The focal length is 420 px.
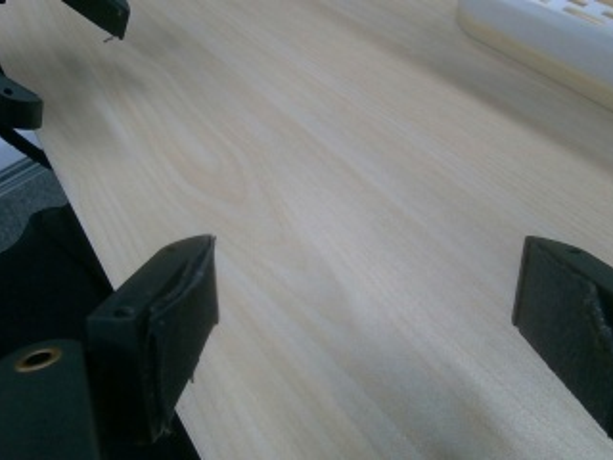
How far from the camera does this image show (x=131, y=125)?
0.752 ft

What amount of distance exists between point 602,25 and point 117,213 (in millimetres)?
250

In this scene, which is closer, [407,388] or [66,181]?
[407,388]

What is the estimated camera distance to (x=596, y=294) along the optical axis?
7.2 centimetres

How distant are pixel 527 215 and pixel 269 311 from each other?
10.6 centimetres

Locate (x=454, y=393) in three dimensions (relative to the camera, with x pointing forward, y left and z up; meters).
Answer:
(0.127, -0.046, -0.051)

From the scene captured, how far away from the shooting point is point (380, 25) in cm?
24.6

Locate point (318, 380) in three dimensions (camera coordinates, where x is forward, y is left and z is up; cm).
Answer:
(13.7, -0.4, -5.0)

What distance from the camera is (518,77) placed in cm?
20.2

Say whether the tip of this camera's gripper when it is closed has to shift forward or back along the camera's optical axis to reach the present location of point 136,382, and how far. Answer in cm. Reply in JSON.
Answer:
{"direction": "back", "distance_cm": 4.6}

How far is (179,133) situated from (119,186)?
0.041m

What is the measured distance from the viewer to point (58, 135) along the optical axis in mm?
235

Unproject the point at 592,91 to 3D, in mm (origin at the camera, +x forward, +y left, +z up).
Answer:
(183, -131, 64)

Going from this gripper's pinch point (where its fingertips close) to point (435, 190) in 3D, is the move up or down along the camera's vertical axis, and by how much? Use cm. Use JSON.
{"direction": "up", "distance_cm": 2.3}

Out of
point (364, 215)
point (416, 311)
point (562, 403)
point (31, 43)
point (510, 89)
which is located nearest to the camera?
point (562, 403)

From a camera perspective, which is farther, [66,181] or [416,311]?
[66,181]

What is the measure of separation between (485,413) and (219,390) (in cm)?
8.5

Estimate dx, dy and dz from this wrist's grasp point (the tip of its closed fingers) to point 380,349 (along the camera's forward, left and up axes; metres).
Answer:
(0.027, -0.011, -0.034)

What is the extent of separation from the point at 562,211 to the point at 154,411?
0.156m

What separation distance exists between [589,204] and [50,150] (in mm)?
259

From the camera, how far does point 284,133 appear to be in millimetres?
207

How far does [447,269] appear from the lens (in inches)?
5.95

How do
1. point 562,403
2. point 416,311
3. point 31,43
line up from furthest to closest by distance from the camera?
1. point 31,43
2. point 416,311
3. point 562,403

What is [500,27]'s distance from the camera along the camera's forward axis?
20.6cm

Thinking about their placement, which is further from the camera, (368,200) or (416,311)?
(368,200)

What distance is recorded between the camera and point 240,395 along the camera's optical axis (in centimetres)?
13.9

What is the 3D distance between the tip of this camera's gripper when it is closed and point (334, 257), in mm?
51
